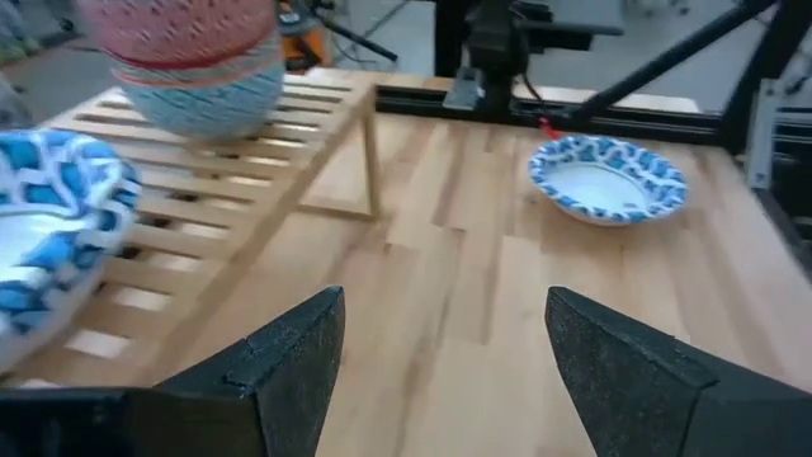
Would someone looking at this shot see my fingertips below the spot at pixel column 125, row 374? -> No.
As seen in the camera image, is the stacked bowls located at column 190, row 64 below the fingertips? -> No.
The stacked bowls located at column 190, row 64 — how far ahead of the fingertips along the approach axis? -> 182 mm along the approach axis.
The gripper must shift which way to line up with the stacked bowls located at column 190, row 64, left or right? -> Going by the photo, left.
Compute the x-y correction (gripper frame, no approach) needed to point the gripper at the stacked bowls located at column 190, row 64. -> Go 149 mm to the left and 68 mm up.
